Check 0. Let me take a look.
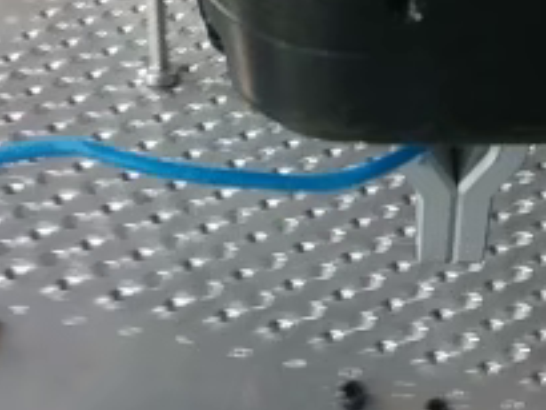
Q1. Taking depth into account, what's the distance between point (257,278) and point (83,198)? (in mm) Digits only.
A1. 81

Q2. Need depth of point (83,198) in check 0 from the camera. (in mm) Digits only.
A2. 345

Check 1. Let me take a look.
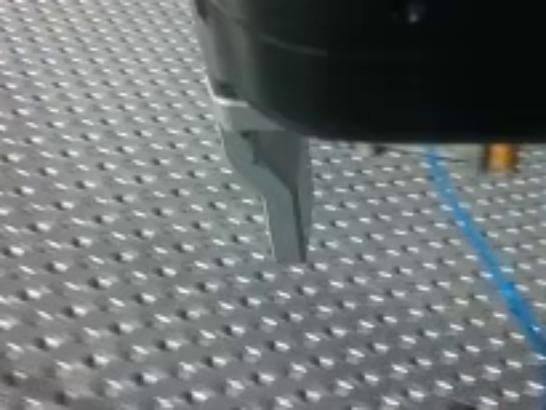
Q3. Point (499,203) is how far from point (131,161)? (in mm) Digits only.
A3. 214

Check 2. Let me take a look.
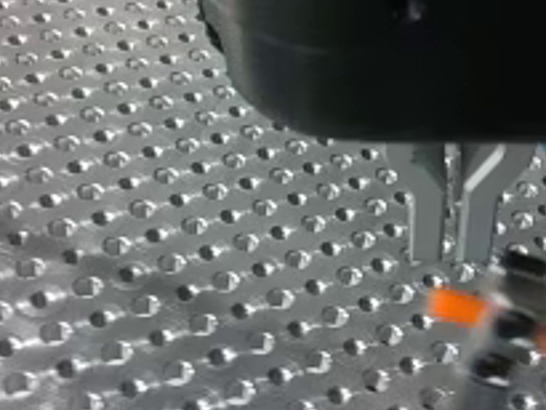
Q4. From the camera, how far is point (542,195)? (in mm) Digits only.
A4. 341

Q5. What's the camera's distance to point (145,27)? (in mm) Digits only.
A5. 390

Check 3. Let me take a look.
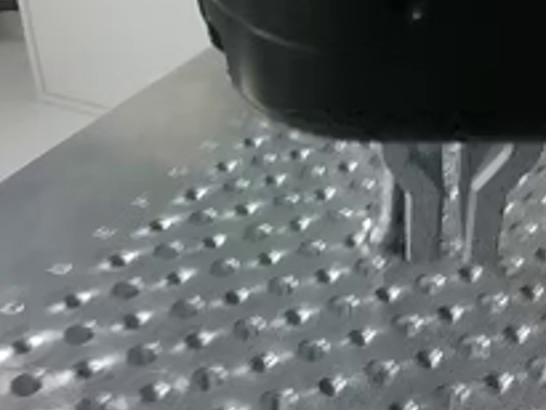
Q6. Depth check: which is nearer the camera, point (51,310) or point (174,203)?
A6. point (51,310)

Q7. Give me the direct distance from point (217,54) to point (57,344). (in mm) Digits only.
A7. 188

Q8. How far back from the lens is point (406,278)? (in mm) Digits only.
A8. 246

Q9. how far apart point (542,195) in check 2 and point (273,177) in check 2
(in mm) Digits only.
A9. 117

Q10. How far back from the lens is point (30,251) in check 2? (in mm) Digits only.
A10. 289

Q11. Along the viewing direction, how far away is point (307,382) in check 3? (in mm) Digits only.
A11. 213

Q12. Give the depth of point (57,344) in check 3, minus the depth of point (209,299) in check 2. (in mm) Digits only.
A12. -54

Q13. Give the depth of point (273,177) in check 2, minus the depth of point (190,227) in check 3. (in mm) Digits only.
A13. 60

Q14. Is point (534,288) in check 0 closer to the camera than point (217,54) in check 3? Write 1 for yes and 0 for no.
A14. 1

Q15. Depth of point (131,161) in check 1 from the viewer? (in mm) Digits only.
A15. 443

